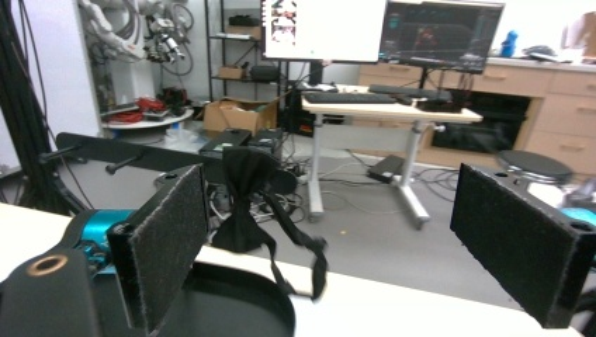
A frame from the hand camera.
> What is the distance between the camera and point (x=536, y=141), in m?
about 2.236 meters
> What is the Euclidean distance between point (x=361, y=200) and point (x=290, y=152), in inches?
about 34.8 inches
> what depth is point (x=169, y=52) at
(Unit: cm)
about 270.1 centimeters
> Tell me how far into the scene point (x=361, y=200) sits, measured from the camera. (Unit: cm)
about 189.5 centimeters
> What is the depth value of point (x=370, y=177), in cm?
about 219.7 centimeters
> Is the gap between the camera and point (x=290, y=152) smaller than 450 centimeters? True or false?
true
